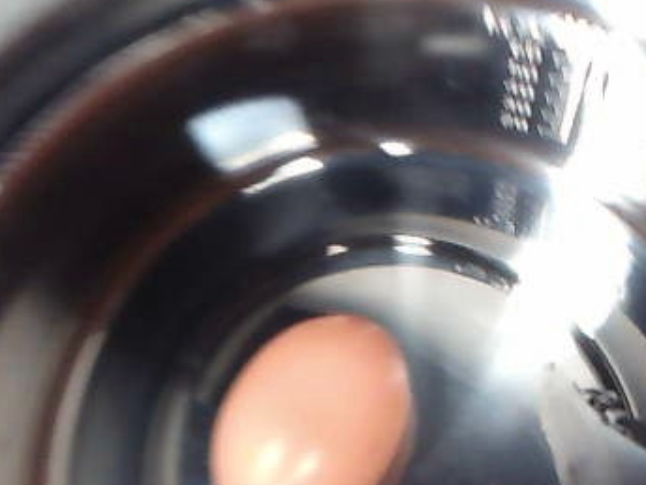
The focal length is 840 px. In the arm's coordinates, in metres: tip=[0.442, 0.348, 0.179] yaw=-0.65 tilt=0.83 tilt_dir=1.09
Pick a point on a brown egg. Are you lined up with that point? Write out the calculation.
Brown egg: pixel (312, 425)
Spot straight below the gripper: (312, 479)
Error right in the picture ≈ 0.000 m
Error up in the picture ≈ 0.011 m
Picture right, in the arm's axes = (cos(yaw), sin(yaw)) = (cos(-0.65), sin(-0.65)) = (0.796, -0.605)
Picture up, in the arm's axes = (-sin(yaw), cos(yaw)) = (0.605, 0.796)
Move = error right * picture right + error up * picture up = 0.000 * (0.796, -0.605) + 0.011 * (0.605, 0.796) = (0.007, 0.009) m
New position = tip + move = (0.442, 0.348) + (0.007, 0.009) = (0.449, 0.357) m
Length of the move = sqrt(0.007^2 + 0.009^2) = 0.011 m
Lined up (within 0.02 m)? 0.011 < 0.02, so yes
